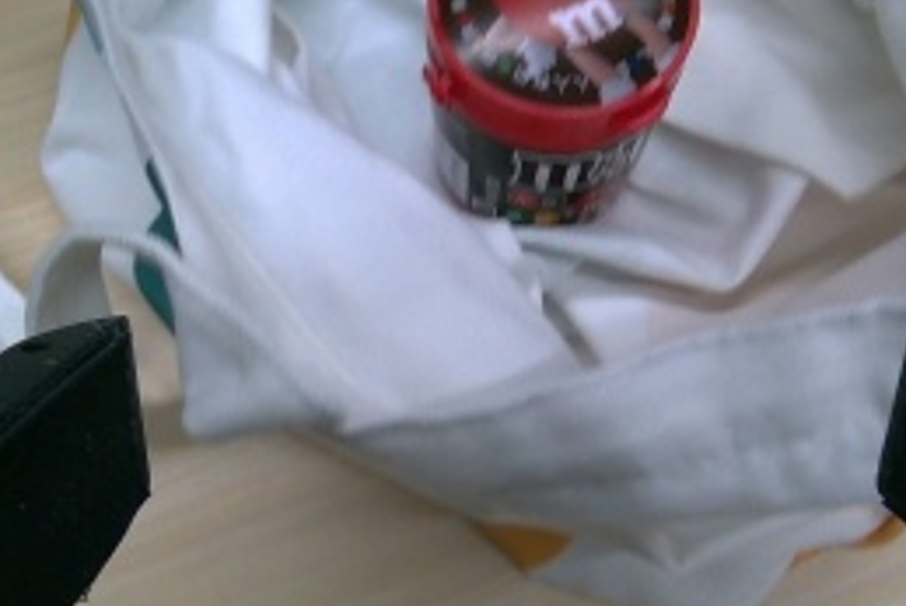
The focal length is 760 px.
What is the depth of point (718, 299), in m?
0.214
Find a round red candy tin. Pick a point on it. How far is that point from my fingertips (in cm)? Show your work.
Where the fingertips would meet: pixel (526, 357), depth ≈ 11.2 cm
Round red candy tin: pixel (564, 1), depth ≈ 17.5 cm
Ahead = object depth - fingertip depth = 17.5 - 11.2 = 6.3 cm
Right of the fingertips ≈ 1.5 cm
Down from the fingertips ≈ -8.1 cm
Distance = sqrt(ahead^2 + right^2 + down^2) = sqrt(6.3^2 + 1.5^2 + (-8.1)^2) = 10.4 cm
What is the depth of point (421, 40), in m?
0.264
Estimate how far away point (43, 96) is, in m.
0.268
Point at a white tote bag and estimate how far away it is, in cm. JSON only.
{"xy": [613, 380], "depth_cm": 13.1}
